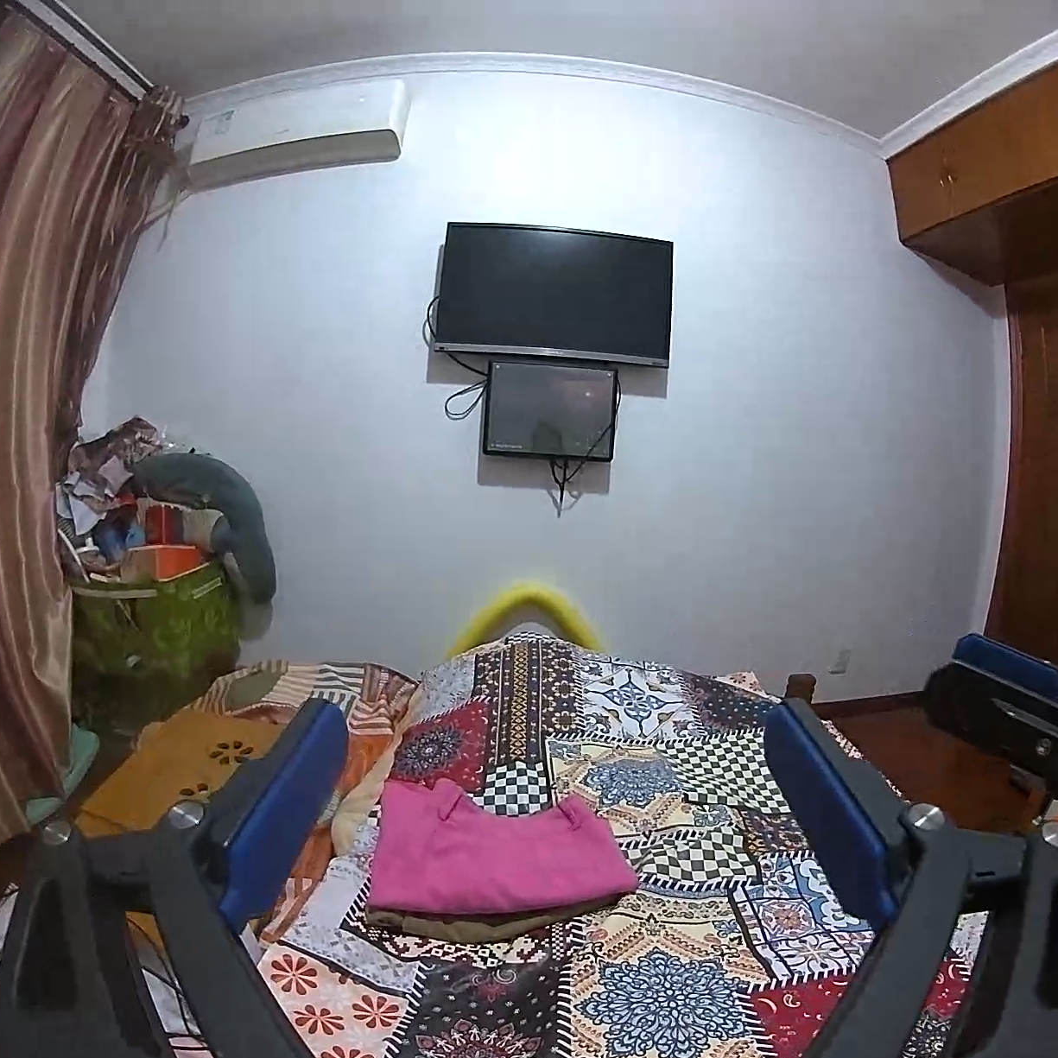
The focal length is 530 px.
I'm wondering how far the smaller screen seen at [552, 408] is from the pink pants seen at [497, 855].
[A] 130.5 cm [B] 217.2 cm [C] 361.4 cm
A
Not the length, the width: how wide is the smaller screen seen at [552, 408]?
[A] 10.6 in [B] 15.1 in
B
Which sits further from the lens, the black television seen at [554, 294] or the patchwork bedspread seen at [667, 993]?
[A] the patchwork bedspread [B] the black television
B
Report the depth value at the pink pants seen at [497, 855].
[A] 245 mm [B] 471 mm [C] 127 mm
B
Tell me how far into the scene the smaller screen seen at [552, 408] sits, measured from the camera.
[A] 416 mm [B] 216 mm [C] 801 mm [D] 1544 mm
D
